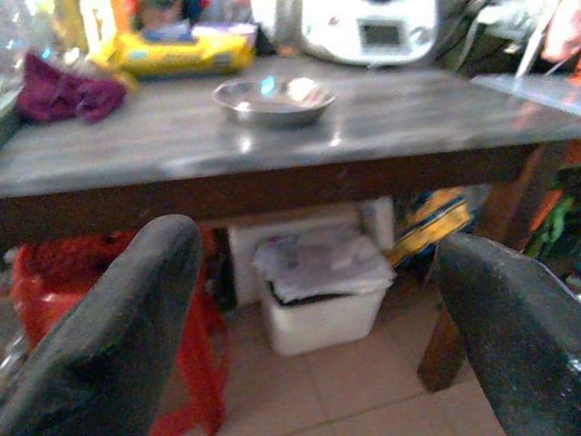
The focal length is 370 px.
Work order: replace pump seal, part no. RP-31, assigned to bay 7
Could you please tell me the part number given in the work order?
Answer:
RP-31
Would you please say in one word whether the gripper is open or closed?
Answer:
Open
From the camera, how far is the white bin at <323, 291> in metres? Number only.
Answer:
0.839
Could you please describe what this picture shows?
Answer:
A blurry view between two dark gripper fingers shows a table with a shiny metal dish, a purple cloth and a yellow package on it, with a white bin and a red plastic stool or chair below on a tiled floor.
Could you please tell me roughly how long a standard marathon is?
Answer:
About 42.2 kilometres
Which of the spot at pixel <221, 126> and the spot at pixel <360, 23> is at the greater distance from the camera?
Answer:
spot at pixel <360, 23>
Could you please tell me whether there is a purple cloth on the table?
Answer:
Yes, there is.
